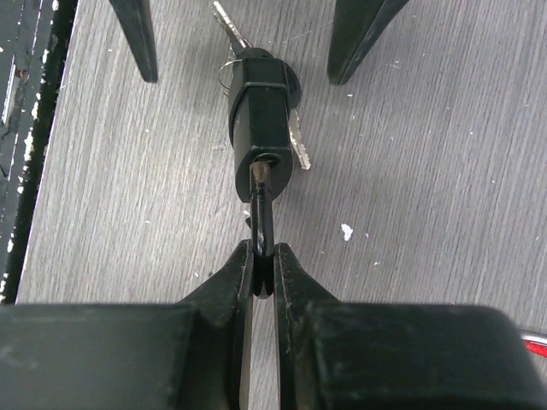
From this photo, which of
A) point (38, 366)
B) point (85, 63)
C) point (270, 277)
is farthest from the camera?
point (85, 63)

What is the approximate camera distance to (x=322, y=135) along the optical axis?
204mm

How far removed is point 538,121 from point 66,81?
11.40 inches

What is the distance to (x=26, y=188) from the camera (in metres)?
0.20

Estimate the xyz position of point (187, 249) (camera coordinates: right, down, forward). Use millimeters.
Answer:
(-50, 25, 207)

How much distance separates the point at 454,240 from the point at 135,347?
0.713 ft

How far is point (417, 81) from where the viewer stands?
203 millimetres

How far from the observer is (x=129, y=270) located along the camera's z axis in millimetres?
208

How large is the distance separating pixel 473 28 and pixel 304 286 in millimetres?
205

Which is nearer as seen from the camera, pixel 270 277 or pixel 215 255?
pixel 270 277

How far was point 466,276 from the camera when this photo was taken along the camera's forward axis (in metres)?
0.21

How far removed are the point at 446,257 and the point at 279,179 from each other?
0.13 m

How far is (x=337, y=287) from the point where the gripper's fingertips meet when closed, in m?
0.08

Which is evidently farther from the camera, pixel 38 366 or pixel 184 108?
pixel 184 108

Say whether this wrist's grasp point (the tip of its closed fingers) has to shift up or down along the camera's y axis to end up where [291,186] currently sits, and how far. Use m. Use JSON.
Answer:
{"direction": "up", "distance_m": 0.031}

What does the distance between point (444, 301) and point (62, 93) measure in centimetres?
26.9

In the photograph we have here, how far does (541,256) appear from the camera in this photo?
20.8 centimetres

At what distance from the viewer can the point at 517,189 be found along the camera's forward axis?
0.21m

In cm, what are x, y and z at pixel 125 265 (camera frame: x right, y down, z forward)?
(-8.9, 3.5, 20.8)

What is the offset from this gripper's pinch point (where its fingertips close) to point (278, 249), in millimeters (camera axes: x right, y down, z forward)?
(6, -2, -19)

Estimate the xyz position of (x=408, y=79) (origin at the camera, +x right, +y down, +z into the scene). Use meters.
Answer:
(0.085, -0.078, 0.203)

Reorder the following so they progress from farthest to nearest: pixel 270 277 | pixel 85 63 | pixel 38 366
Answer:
pixel 85 63
pixel 270 277
pixel 38 366

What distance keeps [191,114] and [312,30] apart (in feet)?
0.29

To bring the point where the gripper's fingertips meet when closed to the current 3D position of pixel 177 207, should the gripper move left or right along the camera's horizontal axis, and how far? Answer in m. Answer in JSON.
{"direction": "left", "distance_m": 0.054}

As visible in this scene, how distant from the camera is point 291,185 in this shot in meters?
0.21

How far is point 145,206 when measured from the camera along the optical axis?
0.21 meters
